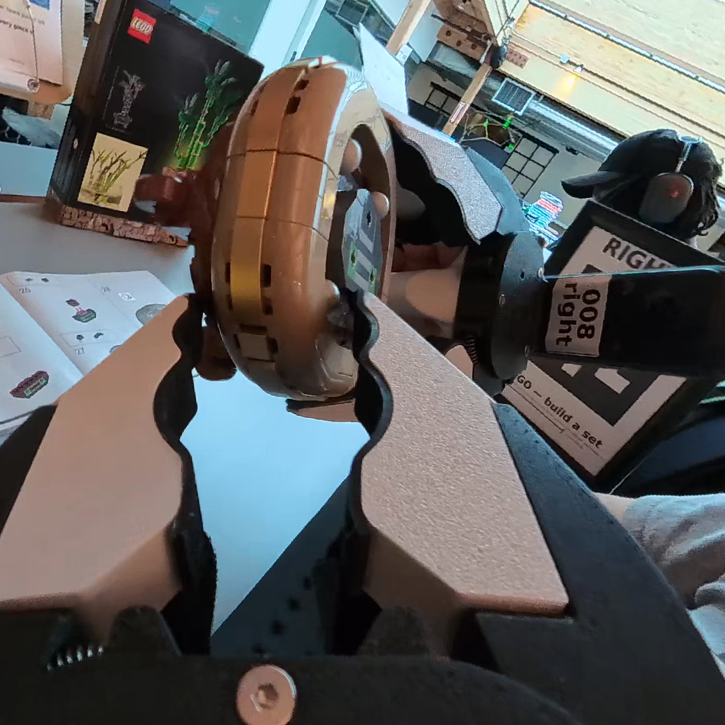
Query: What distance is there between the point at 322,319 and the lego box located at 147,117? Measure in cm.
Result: 55.7 cm
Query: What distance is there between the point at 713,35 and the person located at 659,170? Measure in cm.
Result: 562.6 cm
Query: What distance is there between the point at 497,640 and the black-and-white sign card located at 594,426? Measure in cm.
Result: 71.2 cm
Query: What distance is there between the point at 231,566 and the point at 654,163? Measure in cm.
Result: 133.2 cm
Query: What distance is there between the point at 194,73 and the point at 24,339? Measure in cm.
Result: 37.8 cm
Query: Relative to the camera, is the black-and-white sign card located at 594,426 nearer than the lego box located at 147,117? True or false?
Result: false
